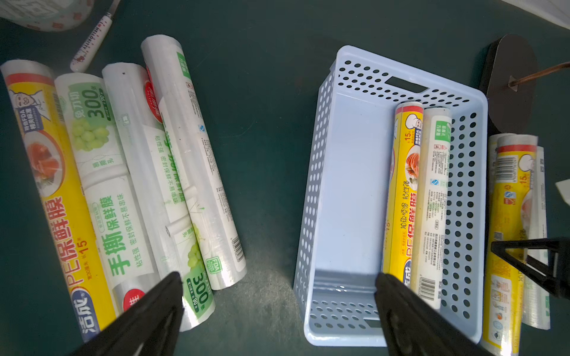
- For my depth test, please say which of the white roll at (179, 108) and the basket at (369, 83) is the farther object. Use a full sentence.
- Depth comparison of the white roll at (179, 108) and the basket at (369, 83): the farther is the basket.
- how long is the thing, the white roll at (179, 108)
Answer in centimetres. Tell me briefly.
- Along its longest axis, the white roll at (179, 108) measures 29.7cm.
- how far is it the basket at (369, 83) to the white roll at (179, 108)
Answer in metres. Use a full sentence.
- The real-world distance between the basket at (369, 83) and the white roll at (179, 108) is approximately 0.271m.
